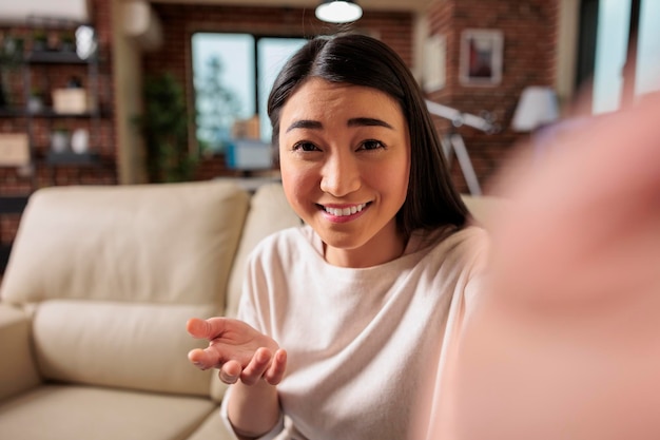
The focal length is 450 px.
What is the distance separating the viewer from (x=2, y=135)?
4535 mm

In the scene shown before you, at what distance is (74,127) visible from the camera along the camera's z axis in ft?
15.4

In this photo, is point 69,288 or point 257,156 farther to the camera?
point 257,156

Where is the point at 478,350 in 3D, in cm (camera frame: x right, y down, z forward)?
(12, 11, 38)

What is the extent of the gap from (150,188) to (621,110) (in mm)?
1411

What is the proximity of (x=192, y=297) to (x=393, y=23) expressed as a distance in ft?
17.8

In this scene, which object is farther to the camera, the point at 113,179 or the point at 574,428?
the point at 113,179

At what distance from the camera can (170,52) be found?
5707mm

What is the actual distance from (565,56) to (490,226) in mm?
4706

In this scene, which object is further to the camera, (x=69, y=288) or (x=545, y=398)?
(x=69, y=288)

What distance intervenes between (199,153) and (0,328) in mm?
4382

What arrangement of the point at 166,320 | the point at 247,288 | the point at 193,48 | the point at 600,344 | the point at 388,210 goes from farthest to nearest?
1. the point at 193,48
2. the point at 166,320
3. the point at 247,288
4. the point at 388,210
5. the point at 600,344

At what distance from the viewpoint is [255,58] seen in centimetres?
593

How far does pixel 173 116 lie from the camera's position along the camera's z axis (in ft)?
17.0

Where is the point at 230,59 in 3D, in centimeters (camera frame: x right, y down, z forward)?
(-130, -209, 587)

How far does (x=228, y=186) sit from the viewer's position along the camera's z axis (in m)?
1.45

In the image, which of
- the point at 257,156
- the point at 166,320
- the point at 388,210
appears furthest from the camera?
the point at 257,156

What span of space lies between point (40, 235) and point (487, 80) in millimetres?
4327

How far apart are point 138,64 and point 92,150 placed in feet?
4.70

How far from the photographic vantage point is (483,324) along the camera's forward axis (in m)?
0.38

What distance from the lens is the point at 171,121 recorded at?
5188mm

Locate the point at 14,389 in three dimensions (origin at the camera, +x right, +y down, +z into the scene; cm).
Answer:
(-92, 50, 131)

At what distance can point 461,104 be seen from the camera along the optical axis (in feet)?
15.1
